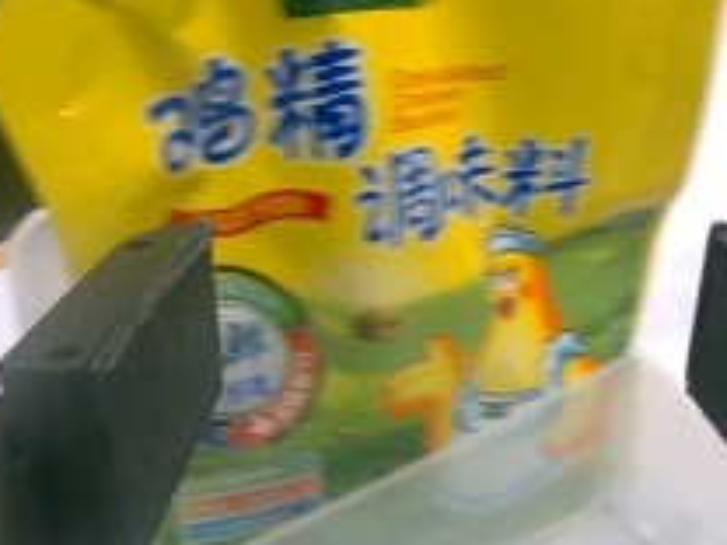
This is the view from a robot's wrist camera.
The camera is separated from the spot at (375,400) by 176 millimeters.
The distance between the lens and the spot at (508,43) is 158 millimeters.
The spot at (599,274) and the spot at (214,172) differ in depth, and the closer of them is the spot at (214,172).
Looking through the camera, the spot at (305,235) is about 161 millimeters away.
